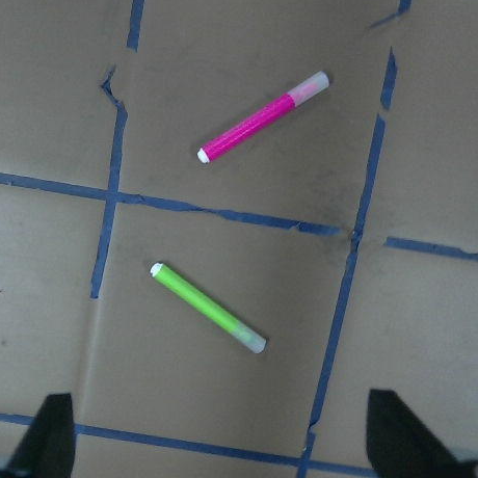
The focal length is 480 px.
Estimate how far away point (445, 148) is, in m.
0.449
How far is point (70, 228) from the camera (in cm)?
45.9
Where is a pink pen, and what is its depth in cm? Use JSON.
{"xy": [317, 83], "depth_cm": 43.2}
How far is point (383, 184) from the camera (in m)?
0.454
